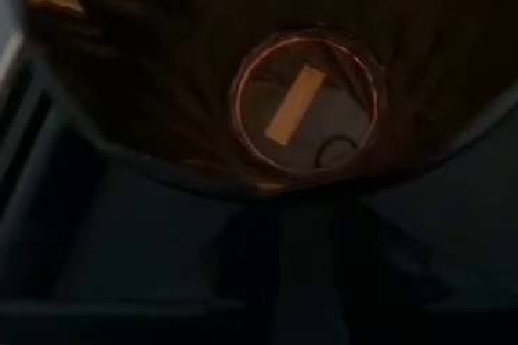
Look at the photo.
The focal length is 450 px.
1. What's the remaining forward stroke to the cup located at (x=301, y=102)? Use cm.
about 5.6 centimetres
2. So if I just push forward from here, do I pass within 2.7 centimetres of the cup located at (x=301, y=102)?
yep
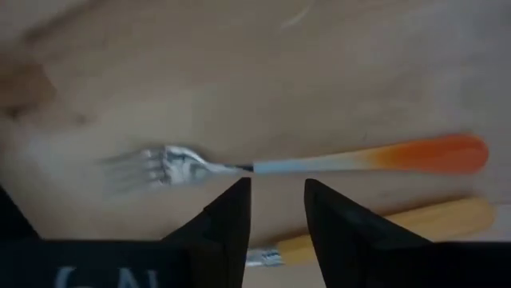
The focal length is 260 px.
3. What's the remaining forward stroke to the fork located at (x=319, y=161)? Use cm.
about 2.1 centimetres
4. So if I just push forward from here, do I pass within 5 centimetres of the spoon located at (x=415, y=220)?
nope
